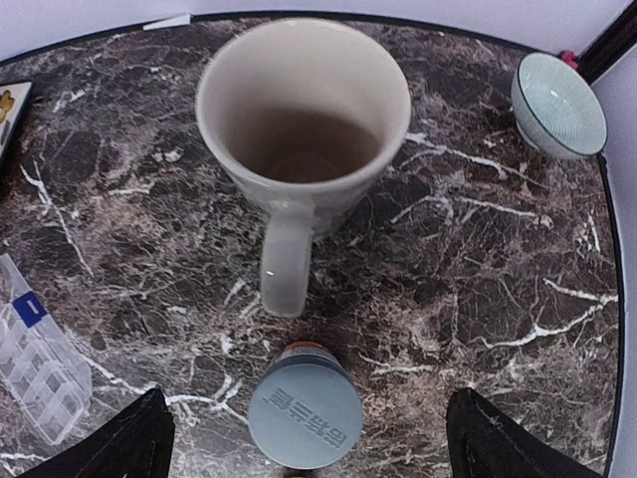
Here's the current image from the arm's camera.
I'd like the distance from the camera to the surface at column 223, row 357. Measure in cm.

Somewhere near 24.1 centimetres.

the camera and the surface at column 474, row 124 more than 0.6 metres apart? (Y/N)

N.

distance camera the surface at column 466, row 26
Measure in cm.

The camera is 33.4 centimetres from the surface at column 466, row 26.

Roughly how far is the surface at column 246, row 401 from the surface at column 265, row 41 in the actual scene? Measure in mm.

Just about 236 millimetres.

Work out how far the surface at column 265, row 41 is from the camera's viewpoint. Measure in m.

Somewhere near 0.144 metres.

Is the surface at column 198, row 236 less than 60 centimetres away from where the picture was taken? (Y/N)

Y.

